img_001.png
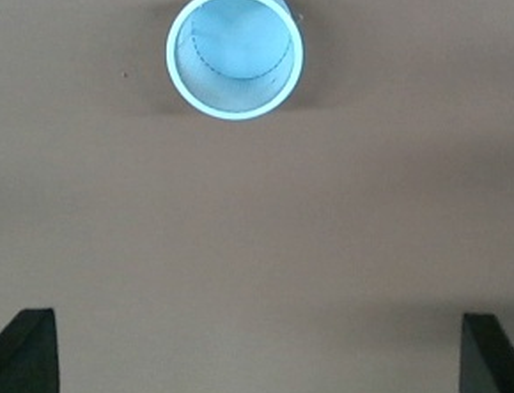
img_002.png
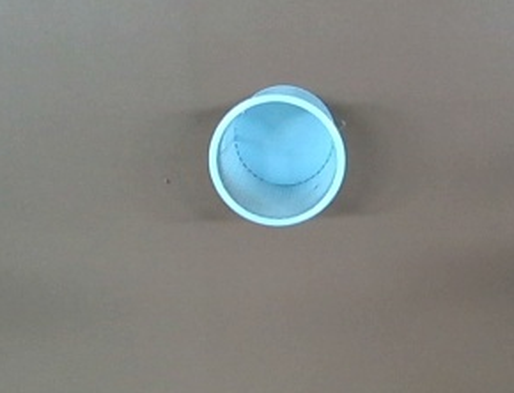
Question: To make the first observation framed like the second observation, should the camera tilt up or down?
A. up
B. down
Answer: A

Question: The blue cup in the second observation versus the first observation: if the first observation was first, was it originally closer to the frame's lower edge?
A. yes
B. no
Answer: B

